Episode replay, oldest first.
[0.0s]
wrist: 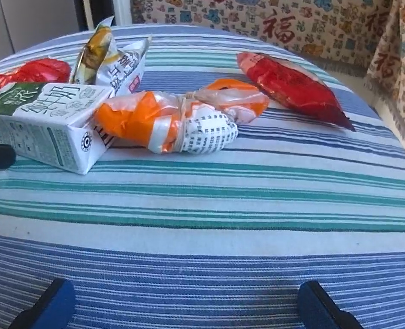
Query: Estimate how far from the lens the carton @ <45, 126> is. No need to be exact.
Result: 13 cm
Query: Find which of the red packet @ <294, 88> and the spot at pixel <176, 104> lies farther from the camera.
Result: the red packet @ <294, 88>
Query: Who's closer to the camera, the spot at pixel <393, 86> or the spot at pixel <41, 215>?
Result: the spot at pixel <41, 215>
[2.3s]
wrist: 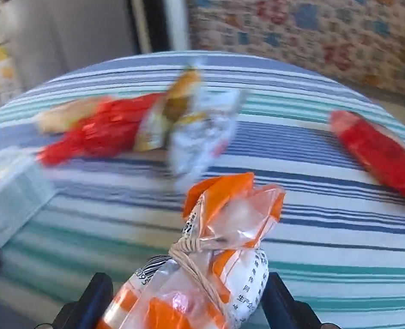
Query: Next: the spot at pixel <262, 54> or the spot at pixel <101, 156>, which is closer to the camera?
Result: the spot at pixel <101, 156>
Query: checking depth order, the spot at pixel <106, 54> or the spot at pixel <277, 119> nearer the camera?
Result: the spot at pixel <277, 119>
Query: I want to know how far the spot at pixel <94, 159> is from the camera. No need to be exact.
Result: 21 cm
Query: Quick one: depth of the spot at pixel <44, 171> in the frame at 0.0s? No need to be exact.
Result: 15 cm
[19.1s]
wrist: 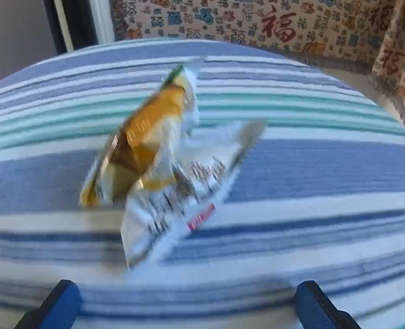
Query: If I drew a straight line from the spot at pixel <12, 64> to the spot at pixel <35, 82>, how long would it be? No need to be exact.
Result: 83 cm
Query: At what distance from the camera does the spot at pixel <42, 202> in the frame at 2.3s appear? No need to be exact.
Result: 17 cm
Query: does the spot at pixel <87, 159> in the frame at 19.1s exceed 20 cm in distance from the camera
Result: no
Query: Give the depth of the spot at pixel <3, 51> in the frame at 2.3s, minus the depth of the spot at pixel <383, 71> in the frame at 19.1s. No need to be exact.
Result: 38 cm
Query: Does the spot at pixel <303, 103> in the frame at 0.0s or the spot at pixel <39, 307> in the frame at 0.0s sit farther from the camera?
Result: the spot at pixel <303, 103> in the frame at 0.0s
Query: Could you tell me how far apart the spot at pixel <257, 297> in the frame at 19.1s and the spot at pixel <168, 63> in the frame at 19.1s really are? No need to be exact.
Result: 24 cm
